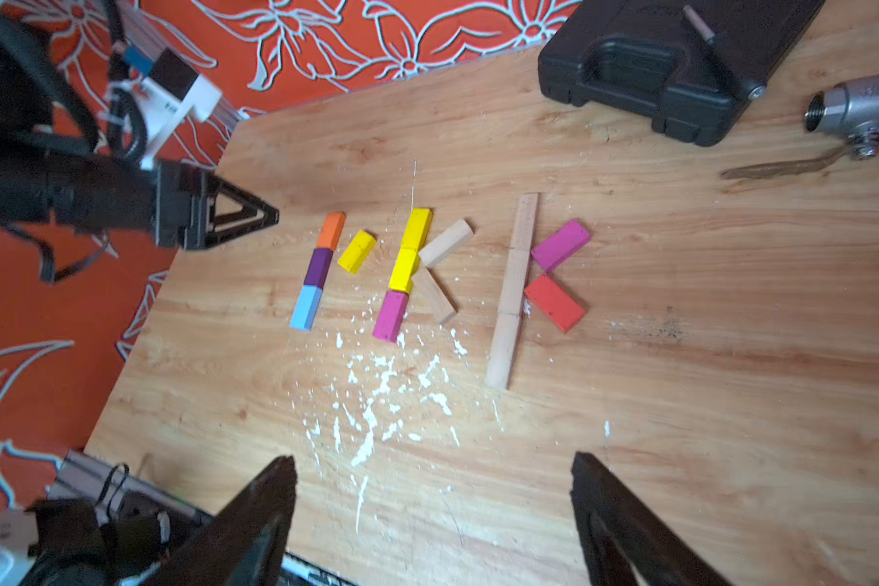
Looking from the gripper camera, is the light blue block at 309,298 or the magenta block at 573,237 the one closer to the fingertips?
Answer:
magenta block
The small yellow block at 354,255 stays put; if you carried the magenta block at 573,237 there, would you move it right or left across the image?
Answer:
left
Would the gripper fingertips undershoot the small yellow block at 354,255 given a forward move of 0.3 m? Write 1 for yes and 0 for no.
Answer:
1
